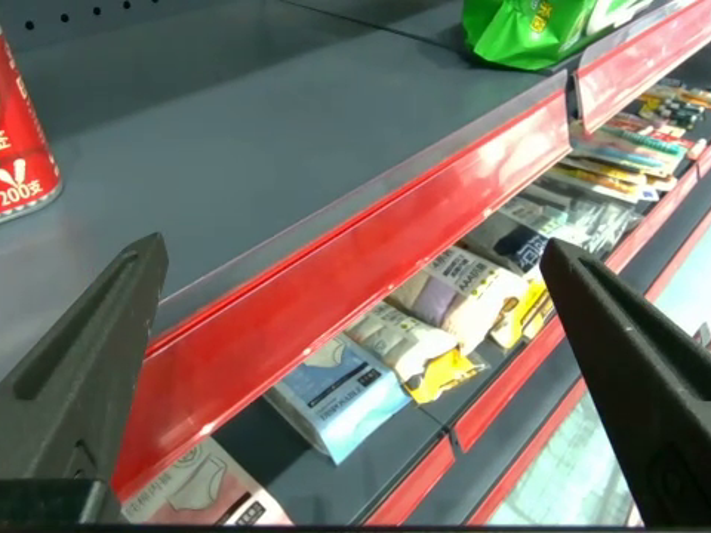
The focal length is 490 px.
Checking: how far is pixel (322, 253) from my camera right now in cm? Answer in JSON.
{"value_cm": 19.4}
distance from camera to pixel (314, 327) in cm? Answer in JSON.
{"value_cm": 19.7}
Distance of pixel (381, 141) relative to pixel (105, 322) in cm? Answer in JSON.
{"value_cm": 17.8}
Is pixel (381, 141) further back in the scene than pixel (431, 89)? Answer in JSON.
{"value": false}
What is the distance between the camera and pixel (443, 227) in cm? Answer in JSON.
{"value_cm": 24.4}
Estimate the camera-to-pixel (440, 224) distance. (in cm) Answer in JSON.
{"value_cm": 24.2}
